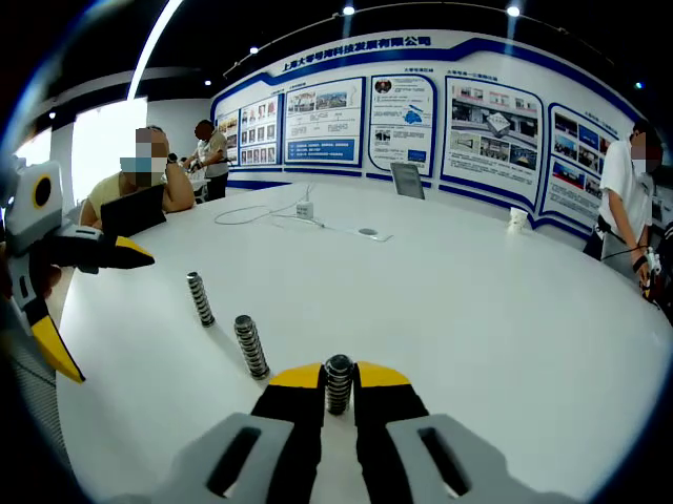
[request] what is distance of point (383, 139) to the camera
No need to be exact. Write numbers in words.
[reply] One thousand nine hundred sixty-four millimetres.
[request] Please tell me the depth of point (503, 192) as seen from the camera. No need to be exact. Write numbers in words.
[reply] One thousand five hundred ten millimetres.
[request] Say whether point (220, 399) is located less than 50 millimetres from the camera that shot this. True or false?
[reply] False.
